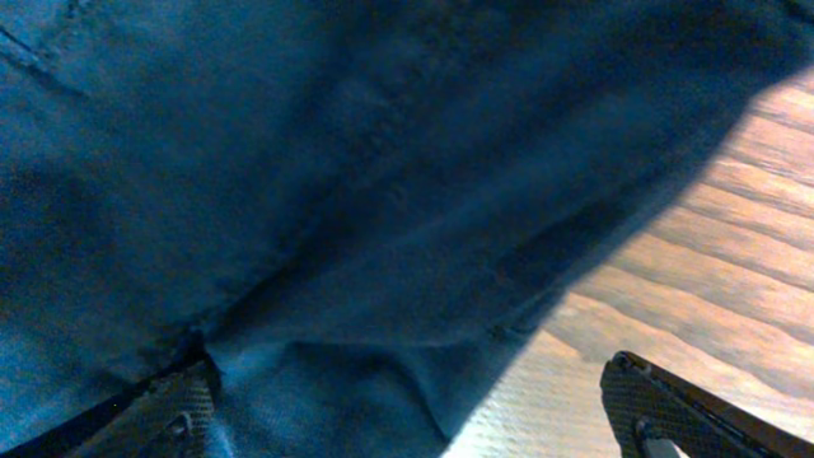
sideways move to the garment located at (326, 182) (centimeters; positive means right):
-2
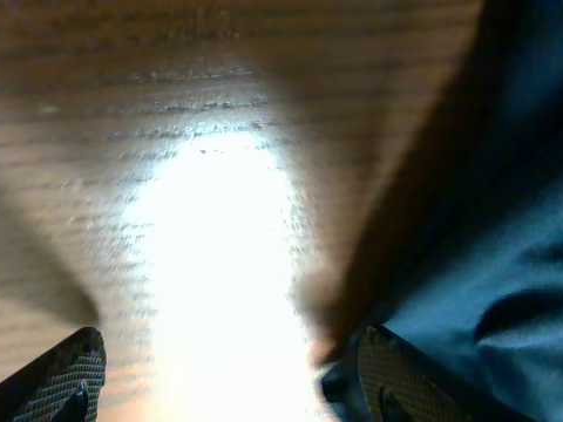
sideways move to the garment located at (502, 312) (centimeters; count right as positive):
7
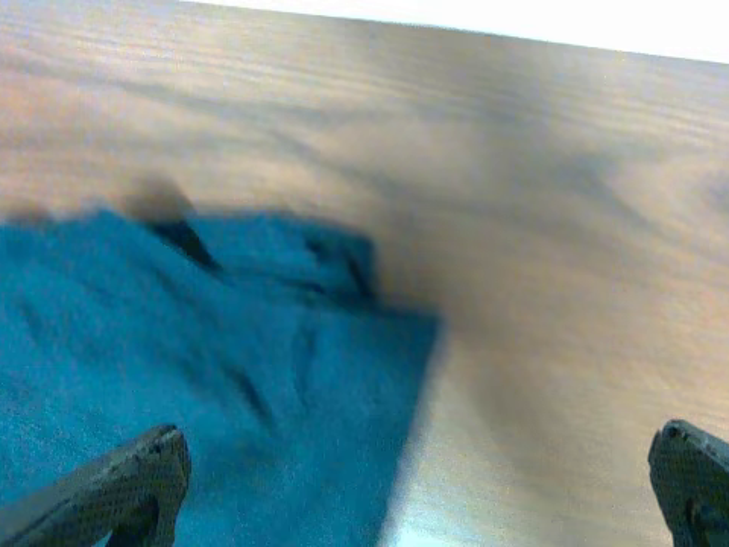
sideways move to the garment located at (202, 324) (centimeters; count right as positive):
-11
